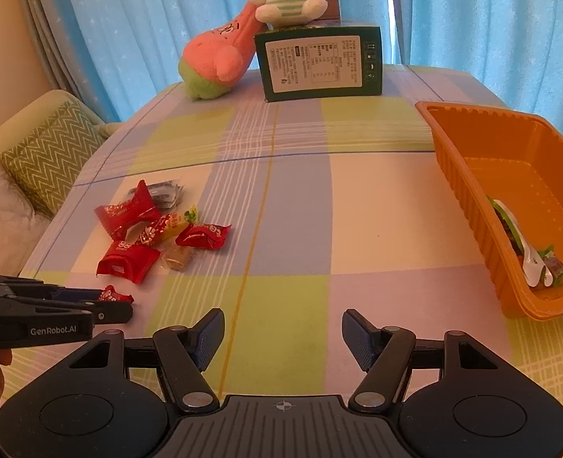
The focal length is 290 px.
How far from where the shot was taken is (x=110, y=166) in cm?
42.8

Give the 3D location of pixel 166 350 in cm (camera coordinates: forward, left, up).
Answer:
(7.5, 3.3, -3.5)

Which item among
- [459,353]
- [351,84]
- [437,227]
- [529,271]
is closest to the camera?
[459,353]

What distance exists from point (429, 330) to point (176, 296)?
206mm

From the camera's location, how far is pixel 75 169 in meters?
0.906

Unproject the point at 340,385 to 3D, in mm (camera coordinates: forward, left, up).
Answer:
(173, -39, -103)

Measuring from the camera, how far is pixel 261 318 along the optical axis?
21.7 cm

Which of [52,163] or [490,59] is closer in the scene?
[490,59]

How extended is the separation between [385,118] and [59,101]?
1.300 meters

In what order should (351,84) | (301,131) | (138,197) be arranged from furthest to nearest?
1. (351,84)
2. (301,131)
3. (138,197)

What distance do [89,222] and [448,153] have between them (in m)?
0.424

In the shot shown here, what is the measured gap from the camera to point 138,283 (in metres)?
0.247

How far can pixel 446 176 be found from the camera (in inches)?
11.29

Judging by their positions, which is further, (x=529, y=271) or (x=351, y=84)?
(x=351, y=84)

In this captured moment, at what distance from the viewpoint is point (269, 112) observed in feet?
1.477

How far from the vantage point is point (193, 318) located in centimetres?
22.4

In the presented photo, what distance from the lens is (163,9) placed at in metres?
0.710

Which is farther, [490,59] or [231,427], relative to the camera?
[490,59]

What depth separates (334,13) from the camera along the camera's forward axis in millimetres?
452

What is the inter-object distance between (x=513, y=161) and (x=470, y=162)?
7.8cm

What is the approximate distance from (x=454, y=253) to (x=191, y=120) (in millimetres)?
450

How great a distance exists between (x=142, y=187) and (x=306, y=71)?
318 mm

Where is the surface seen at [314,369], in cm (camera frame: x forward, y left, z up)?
(18.4, -2.2, -9.5)
